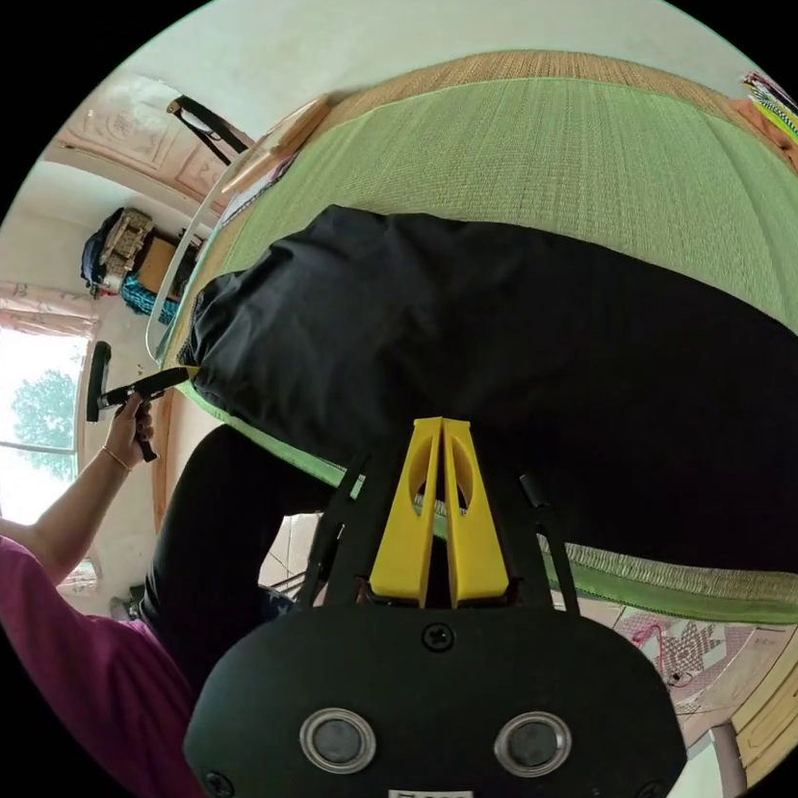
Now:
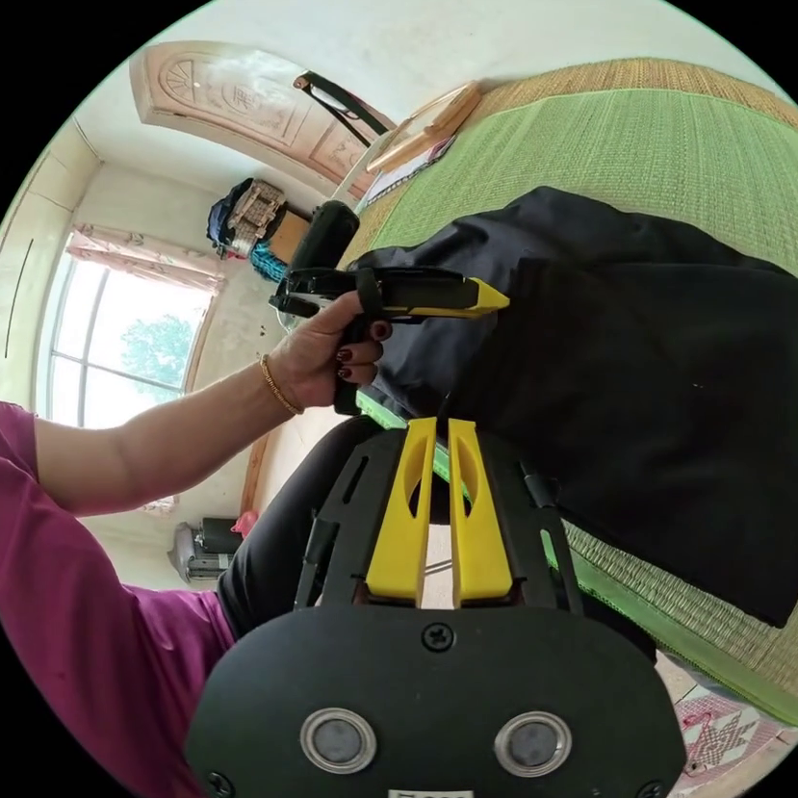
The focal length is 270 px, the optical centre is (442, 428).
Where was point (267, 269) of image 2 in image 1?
[137, 302]
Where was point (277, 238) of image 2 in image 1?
[146, 267]
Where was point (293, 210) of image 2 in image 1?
[160, 235]
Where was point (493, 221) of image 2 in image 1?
[296, 242]
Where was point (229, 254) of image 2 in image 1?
[101, 292]
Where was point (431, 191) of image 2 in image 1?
[269, 211]
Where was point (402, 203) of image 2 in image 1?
[247, 225]
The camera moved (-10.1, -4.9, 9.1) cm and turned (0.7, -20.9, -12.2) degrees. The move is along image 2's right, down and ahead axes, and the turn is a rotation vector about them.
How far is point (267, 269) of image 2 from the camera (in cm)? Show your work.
Match in image 1: (137, 302)
Lens distortion: too large to triangulate
Depth by eye ≈ 223.6 cm
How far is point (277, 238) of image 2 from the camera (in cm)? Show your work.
Match in image 1: (146, 267)
Lens distortion: too large to triangulate
Depth by eye ≈ 189.7 cm
